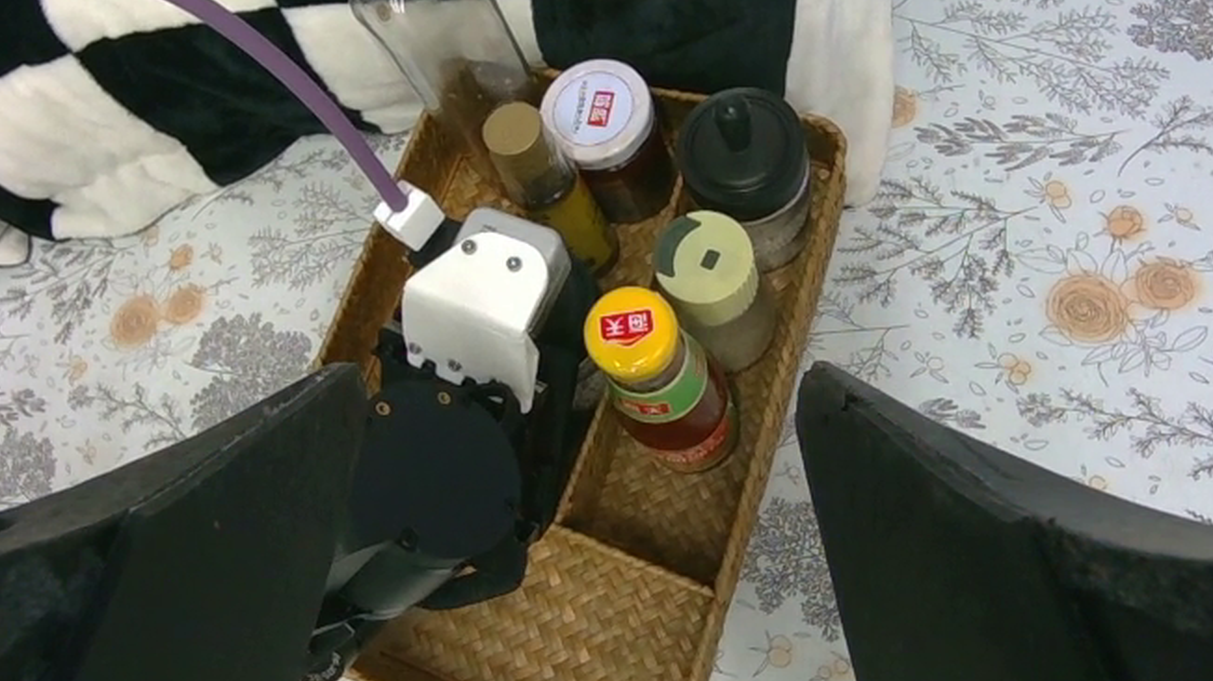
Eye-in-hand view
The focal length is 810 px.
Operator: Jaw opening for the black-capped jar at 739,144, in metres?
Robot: 0.056 m.
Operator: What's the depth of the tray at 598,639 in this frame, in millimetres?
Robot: 427 mm.
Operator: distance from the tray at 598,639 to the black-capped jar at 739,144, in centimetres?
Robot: 26.8 cm.
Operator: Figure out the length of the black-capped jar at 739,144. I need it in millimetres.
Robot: 82 mm.
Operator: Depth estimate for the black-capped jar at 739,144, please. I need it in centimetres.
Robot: 37.8 cm.
